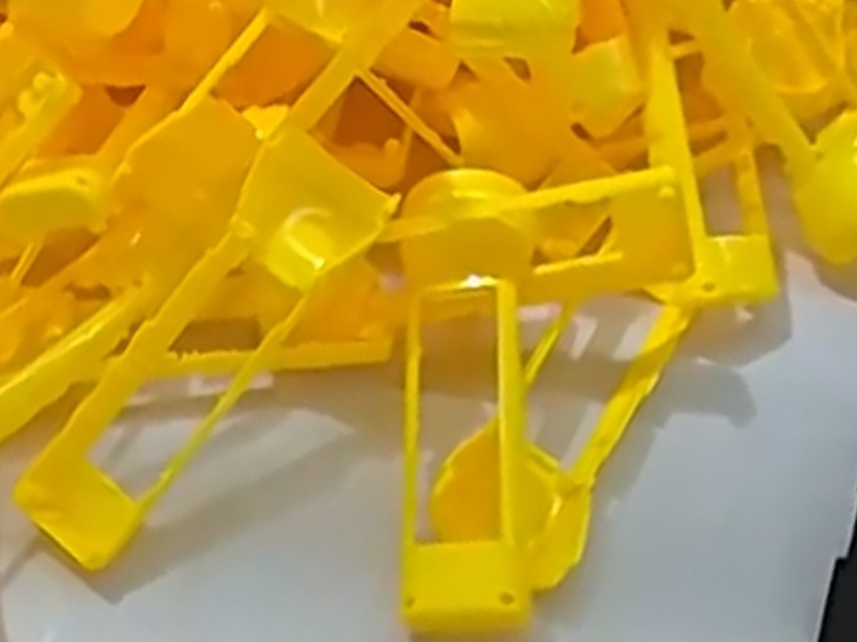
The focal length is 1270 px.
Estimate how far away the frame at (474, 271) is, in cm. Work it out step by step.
Edge pixels: (467, 167), (464, 631)
Real size ≈ 15.7 cm
Size in pixels = √((467 − 464)² + (631 − 167)²) = 464 px
Distance from the camera = focal length × real size ÷ size in pixels = 1270 × 15.7 ÷ 464 = 43.0 cm
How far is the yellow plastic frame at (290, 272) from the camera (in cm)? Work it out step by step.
Edge pixels: (342, 164), (62, 548)
Real size ≈ 16.3 cm
Size in pixels = √((342 − 62)² + (548 − 164)²) = 475 px
Distance from the camera = focal length × real size ÷ size in pixels = 1270 × 16.3 ÷ 475 = 43.6 cm
